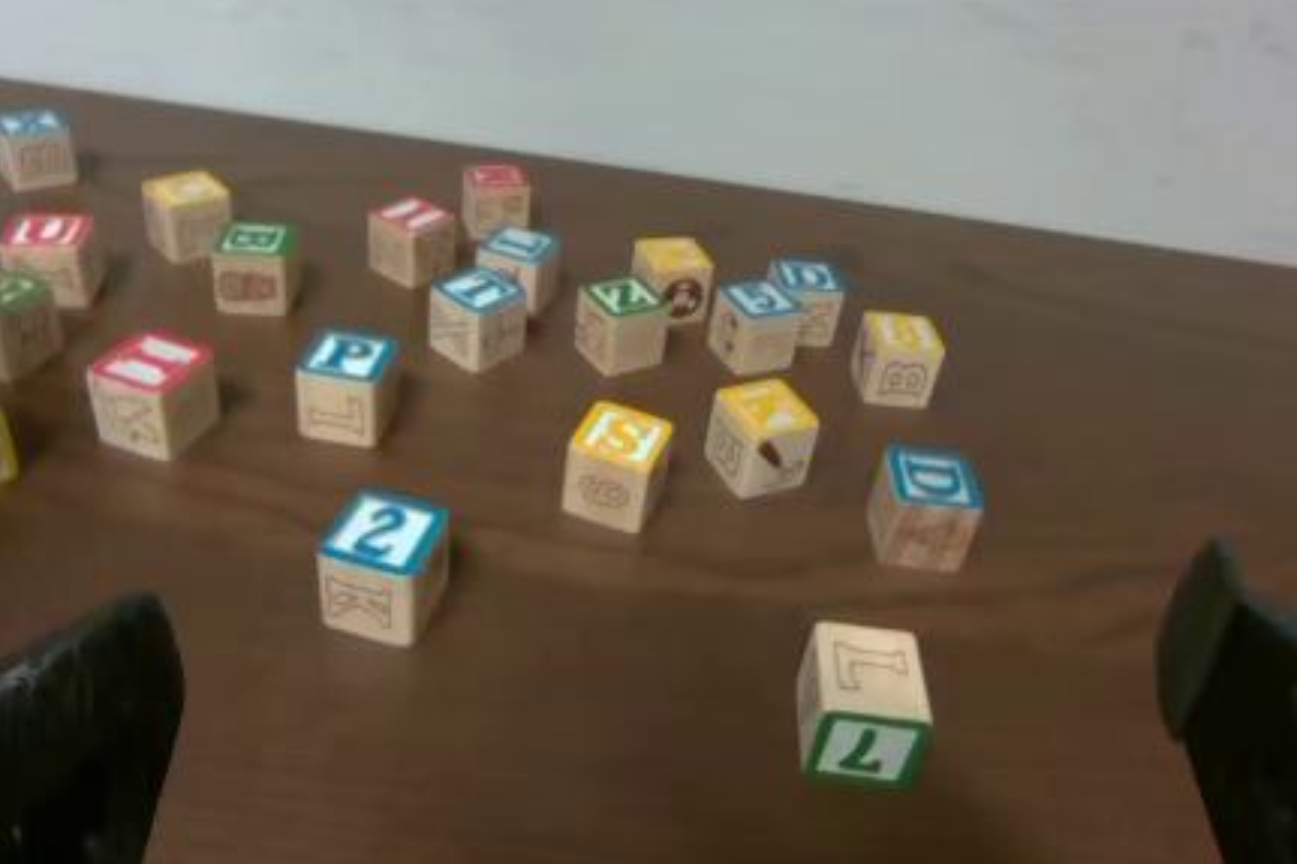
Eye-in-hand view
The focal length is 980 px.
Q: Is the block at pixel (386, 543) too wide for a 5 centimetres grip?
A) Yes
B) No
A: B
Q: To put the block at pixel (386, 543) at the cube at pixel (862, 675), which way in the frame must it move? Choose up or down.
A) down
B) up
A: A
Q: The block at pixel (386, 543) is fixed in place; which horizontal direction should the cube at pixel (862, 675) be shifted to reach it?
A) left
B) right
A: A
